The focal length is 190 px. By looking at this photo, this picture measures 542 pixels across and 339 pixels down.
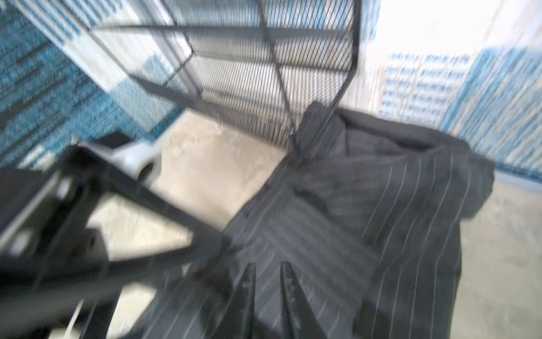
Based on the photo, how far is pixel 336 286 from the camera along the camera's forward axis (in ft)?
0.52

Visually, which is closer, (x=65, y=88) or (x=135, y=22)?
(x=65, y=88)

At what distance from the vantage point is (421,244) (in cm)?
15.6

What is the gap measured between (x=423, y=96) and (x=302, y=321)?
250 millimetres

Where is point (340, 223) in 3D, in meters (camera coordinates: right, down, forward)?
(0.073, 0.053, 0.191)

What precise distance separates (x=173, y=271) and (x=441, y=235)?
193 mm

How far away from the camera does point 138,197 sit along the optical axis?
0.287ft

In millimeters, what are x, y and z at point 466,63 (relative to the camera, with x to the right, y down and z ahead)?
(178, -87, 171)

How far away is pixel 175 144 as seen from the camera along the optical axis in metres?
0.38

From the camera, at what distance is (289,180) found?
235 mm

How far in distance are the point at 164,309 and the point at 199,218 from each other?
0.09 metres

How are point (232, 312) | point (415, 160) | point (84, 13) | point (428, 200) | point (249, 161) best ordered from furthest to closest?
1. point (84, 13)
2. point (249, 161)
3. point (415, 160)
4. point (428, 200)
5. point (232, 312)

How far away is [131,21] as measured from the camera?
0.38 meters

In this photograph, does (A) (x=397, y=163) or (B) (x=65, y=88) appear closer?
(A) (x=397, y=163)

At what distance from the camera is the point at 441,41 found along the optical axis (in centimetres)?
17.0

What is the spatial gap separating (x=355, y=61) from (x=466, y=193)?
0.15 metres

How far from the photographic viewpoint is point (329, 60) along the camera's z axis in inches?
8.77

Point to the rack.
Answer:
(264, 73)
